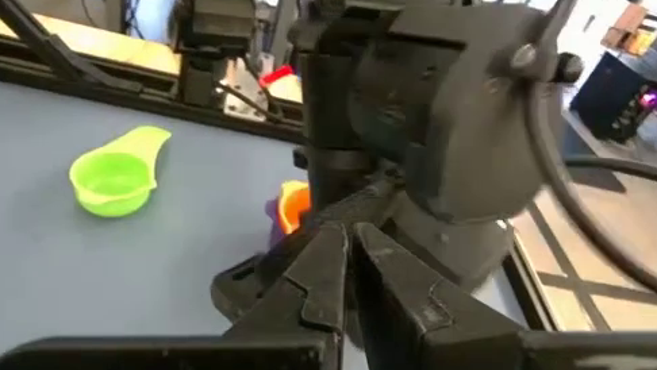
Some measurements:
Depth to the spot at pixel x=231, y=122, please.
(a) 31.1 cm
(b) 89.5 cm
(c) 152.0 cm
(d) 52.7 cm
(d) 52.7 cm
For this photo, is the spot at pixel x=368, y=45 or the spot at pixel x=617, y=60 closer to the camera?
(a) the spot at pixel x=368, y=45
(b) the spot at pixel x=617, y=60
(a) the spot at pixel x=368, y=45
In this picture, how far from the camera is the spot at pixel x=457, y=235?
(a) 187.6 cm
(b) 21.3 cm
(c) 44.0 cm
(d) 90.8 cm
(b) 21.3 cm
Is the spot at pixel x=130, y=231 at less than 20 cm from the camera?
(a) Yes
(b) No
(b) No
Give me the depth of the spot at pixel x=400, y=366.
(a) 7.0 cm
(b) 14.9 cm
(a) 7.0 cm
